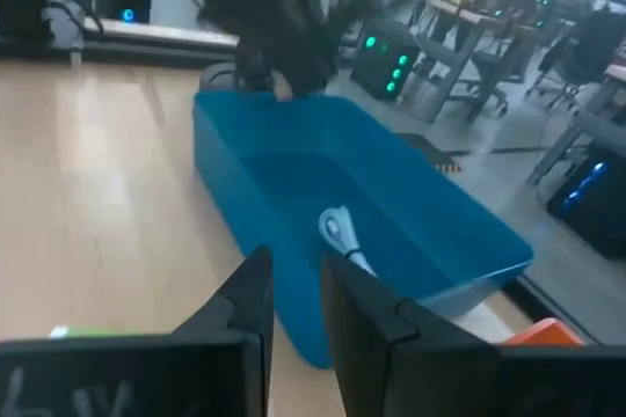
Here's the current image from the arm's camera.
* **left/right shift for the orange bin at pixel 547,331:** 16 centimetres right
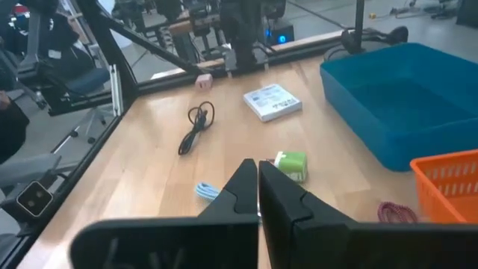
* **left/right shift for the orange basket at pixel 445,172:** 20 centimetres right
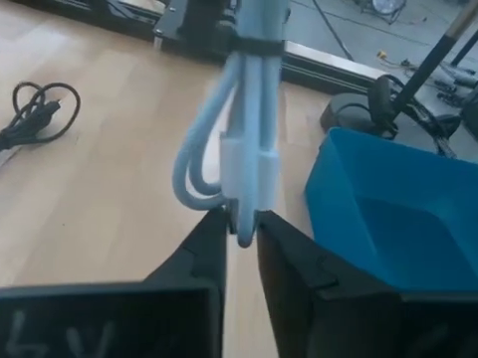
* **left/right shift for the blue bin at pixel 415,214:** 20 centimetres right
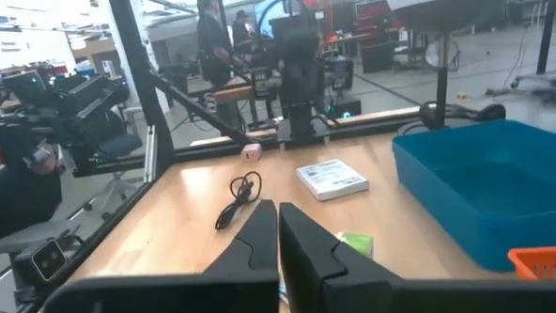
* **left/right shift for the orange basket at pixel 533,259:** 21 centimetres right
